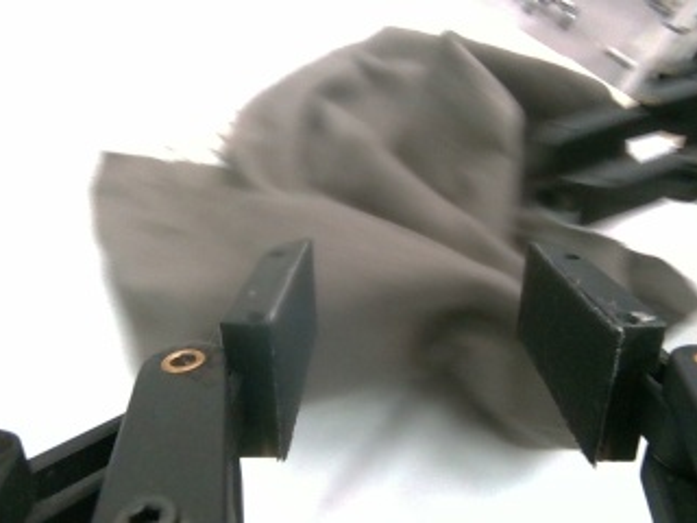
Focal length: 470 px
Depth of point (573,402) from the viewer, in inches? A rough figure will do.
3 inches
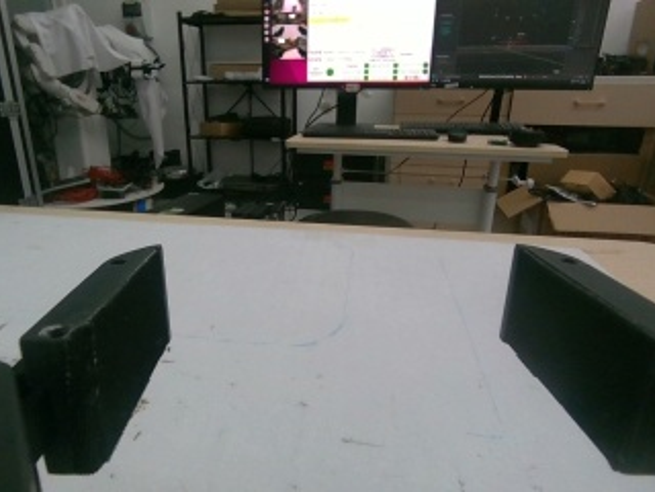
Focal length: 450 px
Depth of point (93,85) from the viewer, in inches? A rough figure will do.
105 inches
